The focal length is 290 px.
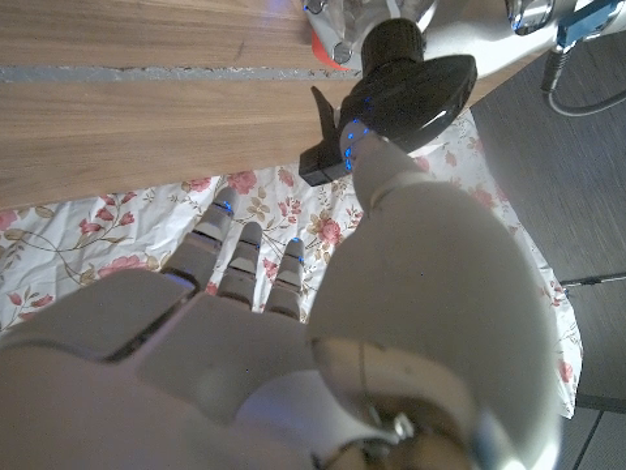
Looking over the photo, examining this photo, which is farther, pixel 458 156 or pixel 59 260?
pixel 458 156

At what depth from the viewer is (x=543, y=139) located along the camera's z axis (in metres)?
1.61

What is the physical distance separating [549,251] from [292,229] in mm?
1816

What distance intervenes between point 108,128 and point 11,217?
0.753 ft

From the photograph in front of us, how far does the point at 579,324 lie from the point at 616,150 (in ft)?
2.98

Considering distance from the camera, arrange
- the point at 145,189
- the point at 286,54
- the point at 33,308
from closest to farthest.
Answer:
1. the point at 286,54
2. the point at 33,308
3. the point at 145,189

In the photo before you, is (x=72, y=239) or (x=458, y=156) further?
(x=458, y=156)

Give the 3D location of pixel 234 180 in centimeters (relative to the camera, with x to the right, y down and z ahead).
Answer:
(-16.2, -10.2, 60.5)

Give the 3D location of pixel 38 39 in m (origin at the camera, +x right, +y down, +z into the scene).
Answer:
(-0.215, -0.141, 0.237)

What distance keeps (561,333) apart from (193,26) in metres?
1.13

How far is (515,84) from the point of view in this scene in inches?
65.16

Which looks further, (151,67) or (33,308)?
(33,308)

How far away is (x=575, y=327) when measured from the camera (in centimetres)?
86.9

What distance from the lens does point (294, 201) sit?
0.64 m

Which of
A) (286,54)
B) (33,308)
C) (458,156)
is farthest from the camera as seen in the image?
(458,156)

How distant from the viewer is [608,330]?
1.58 m

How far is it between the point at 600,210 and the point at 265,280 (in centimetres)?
184.3

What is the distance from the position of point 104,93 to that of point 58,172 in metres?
0.16

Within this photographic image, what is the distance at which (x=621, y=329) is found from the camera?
1.53m

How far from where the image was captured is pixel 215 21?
0.920 feet

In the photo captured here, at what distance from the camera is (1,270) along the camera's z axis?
1.354ft

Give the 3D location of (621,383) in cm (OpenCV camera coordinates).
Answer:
(173.6, 77.1, 158.9)

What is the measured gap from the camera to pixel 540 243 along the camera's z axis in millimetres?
1733
